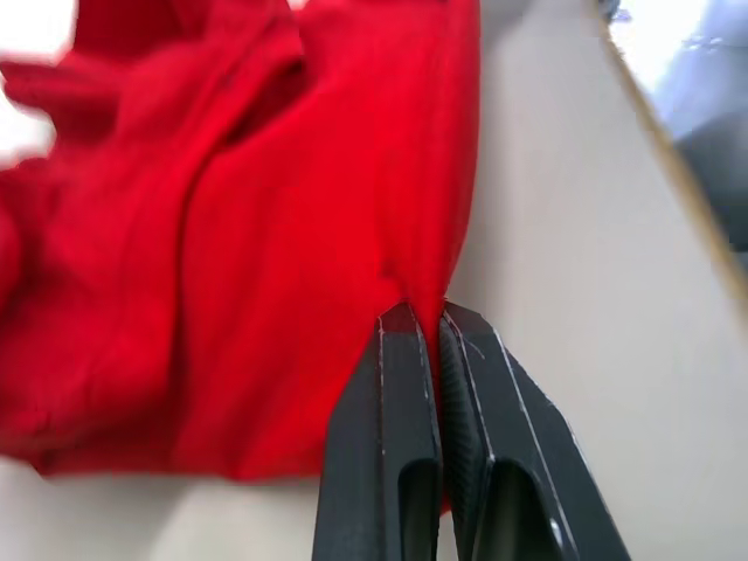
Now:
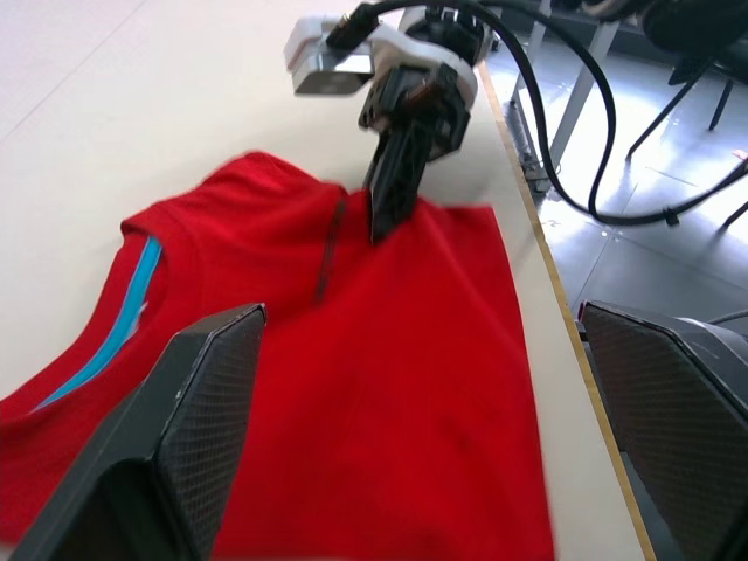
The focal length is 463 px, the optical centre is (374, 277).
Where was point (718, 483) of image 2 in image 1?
on the gripper
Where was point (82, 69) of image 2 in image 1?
out of view
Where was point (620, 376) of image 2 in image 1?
on the gripper
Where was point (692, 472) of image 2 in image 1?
on the gripper
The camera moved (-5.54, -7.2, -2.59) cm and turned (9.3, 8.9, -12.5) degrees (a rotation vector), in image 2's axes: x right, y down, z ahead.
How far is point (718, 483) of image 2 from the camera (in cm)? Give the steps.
Match in image 1: it moves with the camera, so can't triangulate
Depth by eye ~ 6.5 cm
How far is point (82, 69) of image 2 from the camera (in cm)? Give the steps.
Match in image 1: out of view, so can't triangulate
Depth by eye ~ 43.7 cm
